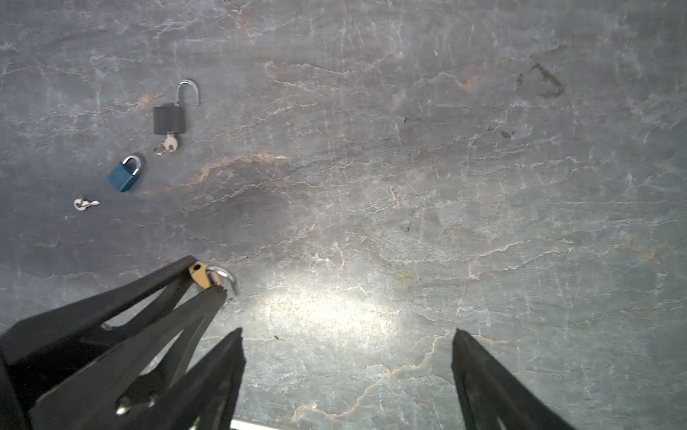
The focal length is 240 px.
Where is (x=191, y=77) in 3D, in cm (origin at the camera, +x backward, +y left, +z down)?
(-28.8, 18.7, -14.5)

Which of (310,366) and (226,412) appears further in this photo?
(310,366)

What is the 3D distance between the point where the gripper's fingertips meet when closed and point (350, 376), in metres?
0.229

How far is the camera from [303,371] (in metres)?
0.284

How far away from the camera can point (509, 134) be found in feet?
0.860

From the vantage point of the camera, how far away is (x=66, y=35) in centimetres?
30.0

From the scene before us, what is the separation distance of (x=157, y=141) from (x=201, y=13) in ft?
0.499

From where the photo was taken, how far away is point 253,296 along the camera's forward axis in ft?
0.942

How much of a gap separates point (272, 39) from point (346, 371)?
0.370 m

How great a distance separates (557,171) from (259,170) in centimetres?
33.0

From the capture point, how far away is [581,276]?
0.851 ft

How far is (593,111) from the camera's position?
0.256 metres

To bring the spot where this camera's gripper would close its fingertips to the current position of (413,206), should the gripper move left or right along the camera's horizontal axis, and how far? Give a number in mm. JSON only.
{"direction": "right", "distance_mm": 76}

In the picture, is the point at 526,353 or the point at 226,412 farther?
the point at 526,353

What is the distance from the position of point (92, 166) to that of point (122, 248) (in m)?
0.104

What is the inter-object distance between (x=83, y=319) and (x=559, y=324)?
39.5 centimetres

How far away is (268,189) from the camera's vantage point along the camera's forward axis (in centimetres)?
28.3

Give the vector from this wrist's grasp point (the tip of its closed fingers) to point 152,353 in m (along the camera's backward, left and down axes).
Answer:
(-0.030, 0.099, 0.020)

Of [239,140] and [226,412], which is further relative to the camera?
[239,140]

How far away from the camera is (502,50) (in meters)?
0.261

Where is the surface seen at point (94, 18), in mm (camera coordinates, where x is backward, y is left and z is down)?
(-297, 312, -217)

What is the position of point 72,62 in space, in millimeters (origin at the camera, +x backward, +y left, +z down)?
(-300, 343, -168)

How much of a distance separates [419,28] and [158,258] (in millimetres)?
398

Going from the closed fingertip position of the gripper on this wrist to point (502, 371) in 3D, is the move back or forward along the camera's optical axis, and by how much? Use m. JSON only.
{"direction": "back", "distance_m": 0.025}

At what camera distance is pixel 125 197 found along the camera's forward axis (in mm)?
298
